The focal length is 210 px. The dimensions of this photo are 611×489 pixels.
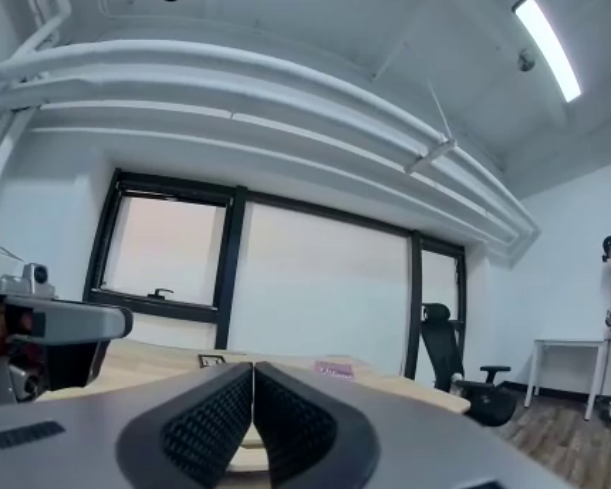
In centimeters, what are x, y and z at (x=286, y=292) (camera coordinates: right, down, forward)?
(-12.9, 33.7, 150.0)

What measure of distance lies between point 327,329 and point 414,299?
3.031 ft

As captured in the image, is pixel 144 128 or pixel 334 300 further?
pixel 334 300

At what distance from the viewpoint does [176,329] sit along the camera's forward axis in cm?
111.7

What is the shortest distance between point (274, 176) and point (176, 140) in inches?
25.44

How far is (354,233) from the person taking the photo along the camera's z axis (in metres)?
1.85

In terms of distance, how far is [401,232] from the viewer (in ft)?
6.73

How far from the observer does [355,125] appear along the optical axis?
3.797 feet

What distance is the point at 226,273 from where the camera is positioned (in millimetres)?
1258

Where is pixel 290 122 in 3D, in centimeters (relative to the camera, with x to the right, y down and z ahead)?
(-6.0, -66.5, 110.3)

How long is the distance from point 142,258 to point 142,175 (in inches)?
22.65

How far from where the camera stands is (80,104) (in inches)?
27.72

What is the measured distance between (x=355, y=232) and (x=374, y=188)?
0.42m

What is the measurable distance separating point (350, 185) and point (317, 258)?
57.6cm

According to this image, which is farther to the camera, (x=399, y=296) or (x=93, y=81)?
(x=399, y=296)

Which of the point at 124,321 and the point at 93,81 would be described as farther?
the point at 93,81

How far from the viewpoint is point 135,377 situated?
45.0 cm

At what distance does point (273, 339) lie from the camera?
139.5 centimetres

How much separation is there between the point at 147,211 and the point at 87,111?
0.78 m

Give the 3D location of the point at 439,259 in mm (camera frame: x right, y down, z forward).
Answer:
(1480, 150, 2276)

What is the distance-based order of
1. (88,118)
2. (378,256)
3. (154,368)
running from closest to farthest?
1. (154,368)
2. (88,118)
3. (378,256)

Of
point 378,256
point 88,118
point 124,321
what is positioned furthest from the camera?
point 378,256

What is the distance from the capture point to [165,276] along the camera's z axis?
1171 mm
